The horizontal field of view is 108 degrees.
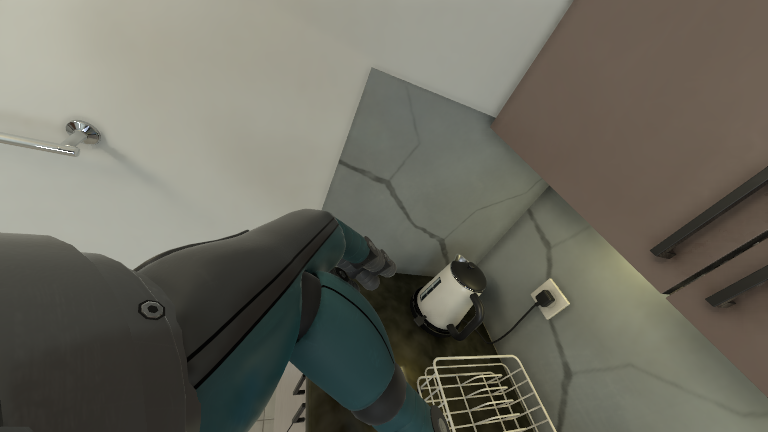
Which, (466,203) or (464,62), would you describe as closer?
(464,62)

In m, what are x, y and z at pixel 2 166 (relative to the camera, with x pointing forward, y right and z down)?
(0.549, -0.737, -0.096)

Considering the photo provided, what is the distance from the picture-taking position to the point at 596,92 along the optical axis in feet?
1.51

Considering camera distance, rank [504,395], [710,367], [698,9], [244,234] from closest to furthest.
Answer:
[244,234], [698,9], [710,367], [504,395]

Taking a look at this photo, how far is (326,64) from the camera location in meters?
0.54

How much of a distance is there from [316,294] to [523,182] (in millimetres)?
882

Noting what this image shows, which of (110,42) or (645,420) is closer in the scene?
(110,42)

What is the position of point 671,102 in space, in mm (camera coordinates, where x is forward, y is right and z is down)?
(369, 374, -148)

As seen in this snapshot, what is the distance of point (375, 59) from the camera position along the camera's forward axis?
548mm

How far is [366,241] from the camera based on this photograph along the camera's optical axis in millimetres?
176

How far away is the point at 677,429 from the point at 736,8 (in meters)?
0.70

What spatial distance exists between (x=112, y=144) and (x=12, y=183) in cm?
22.8

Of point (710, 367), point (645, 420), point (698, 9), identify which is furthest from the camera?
point (645, 420)

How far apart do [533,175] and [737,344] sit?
0.60 metres

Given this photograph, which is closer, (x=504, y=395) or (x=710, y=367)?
(x=710, y=367)

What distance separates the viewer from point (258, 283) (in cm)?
6.8

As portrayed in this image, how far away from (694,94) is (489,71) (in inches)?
13.36

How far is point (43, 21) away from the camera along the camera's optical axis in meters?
0.43

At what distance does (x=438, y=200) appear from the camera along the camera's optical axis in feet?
2.71

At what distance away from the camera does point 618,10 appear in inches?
17.72

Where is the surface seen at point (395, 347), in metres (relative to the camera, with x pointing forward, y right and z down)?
(0.811, 0.033, 0.375)

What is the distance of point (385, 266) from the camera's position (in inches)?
7.76

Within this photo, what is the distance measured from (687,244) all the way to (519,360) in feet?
1.93
